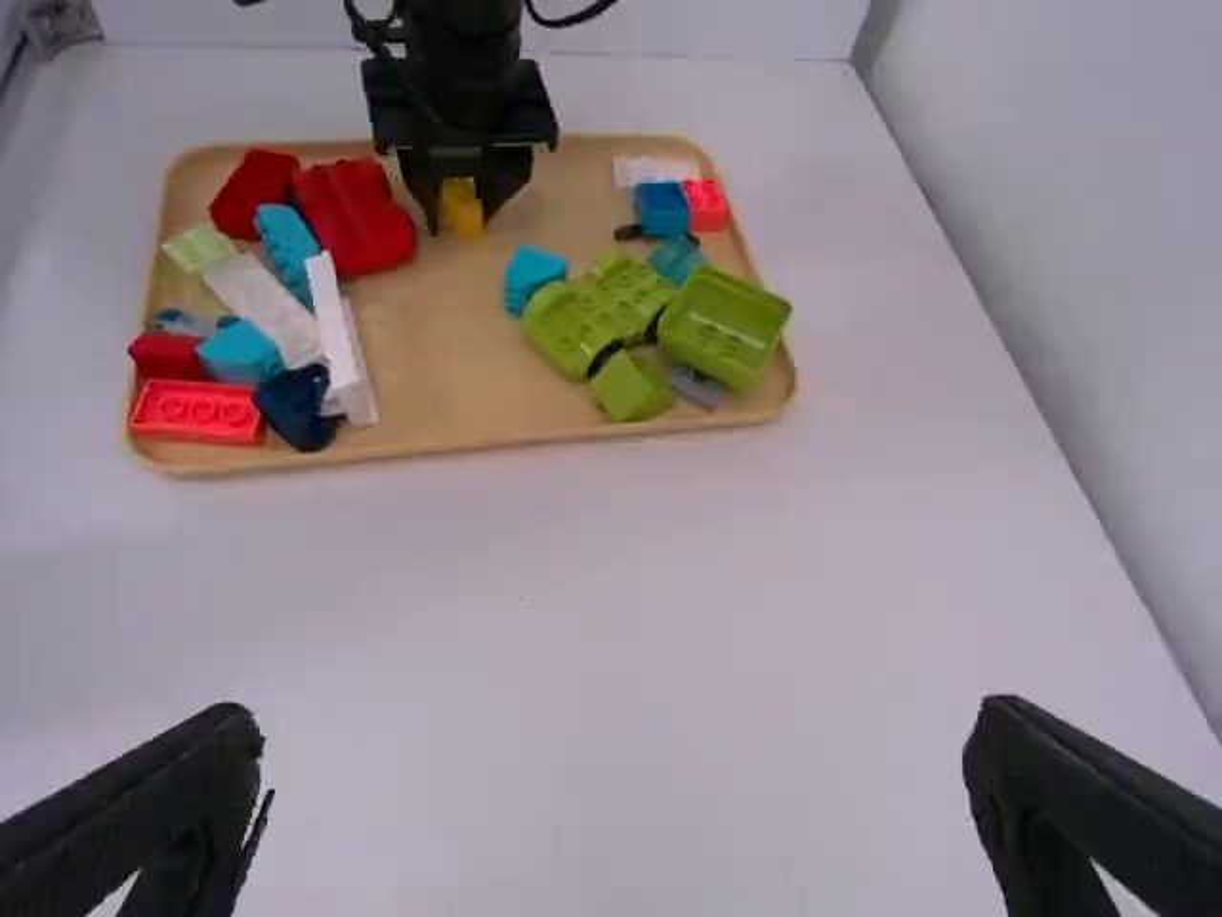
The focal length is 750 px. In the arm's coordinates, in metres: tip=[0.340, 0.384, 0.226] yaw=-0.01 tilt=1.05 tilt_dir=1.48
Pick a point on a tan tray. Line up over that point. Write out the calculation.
Tan tray: at (461, 377)
Going straight down, the gripper lands at: (538, 896)
Offset right in the picture ≈ -0.061 m
Offset up in the picture ≈ 0.266 m
Picture right, in the arm's axes = (cos(yaw), sin(yaw)) = (cos(-0.01), sin(-0.01)) = (1.000, -0.010)
Picture up, in the arm's axes = (-sin(yaw), cos(yaw)) = (0.010, 1.000)
Move = offset right * picture right + offset up * picture up = -0.061 * (1.000, -0.010) + 0.266 * (0.010, 1.000) = (-0.058, 0.267) m
Target = tip + move = (0.340, 0.384) + (-0.058, 0.267) = (0.282, 0.651) m
Distance to move = sqrt((-0.058)^2 + 0.267^2) = 0.273 m
Already lined up (within 0.02 m)? 0.273 >= 0.02, so no
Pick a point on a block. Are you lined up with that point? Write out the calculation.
Block: at (210, 411)
Going straight down, the gripper lands at: (538, 896)
Offset right in the picture ≈ -0.189 m
Offset up in the picture ≈ 0.223 m
Picture right, in the arm's axes = (cos(yaw), sin(yaw)) = (cos(-0.01), sin(-0.01)) = (1.000, -0.010)
Picture up, in the arm's axes = (-sin(yaw), cos(yaw)) = (0.010, 1.000)
Move = offset right * picture right + offset up * picture up = -0.189 * (1.000, -0.010) + 0.223 * (0.010, 1.000) = (-0.187, 0.225) m
Target = tip + move = (0.340, 0.384) + (-0.187, 0.225) = (0.153, 0.609) m
Distance to move = sqrt((-0.187)^2 + 0.225^2) = 0.293 m
Lined up (within 0.02 m)? 0.293 >= 0.02, so no
